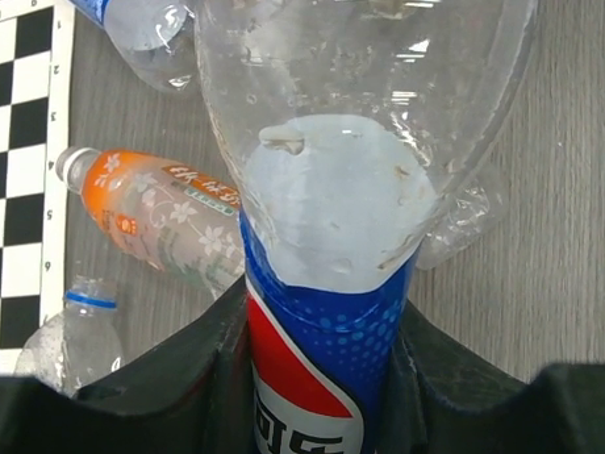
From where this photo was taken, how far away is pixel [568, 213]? 29.2 centimetres
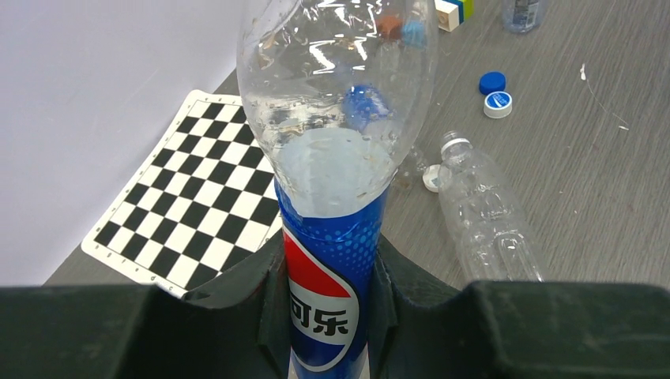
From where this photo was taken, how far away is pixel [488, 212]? 29.2 centimetres
